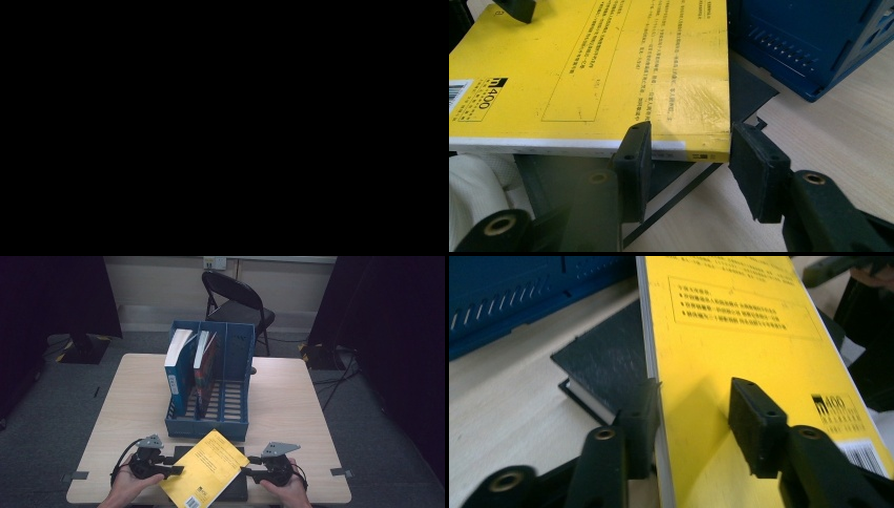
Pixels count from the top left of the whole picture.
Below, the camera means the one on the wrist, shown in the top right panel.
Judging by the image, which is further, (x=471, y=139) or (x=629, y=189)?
(x=471, y=139)

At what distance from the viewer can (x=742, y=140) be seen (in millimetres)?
83

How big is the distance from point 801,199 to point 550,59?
16.4 centimetres

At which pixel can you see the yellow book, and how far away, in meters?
[606,69], 0.134 meters

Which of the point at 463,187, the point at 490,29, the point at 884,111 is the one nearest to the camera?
the point at 884,111

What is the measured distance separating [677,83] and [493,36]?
0.165 metres

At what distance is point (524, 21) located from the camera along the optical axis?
0.589 feet

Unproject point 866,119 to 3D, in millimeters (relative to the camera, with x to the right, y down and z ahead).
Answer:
(131, -4, 152)

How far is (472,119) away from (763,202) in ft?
0.511

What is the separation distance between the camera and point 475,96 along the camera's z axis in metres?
0.144

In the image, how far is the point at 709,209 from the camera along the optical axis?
0.460 feet

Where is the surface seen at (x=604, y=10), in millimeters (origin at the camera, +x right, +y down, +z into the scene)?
(-52, -89, 177)

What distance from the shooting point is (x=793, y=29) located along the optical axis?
0.500 feet

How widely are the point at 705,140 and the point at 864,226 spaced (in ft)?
0.185

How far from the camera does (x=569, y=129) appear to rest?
0.355 feet

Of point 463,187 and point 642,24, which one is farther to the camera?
point 463,187

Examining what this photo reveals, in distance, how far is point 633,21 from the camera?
163 mm

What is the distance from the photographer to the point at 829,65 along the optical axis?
0.481 ft
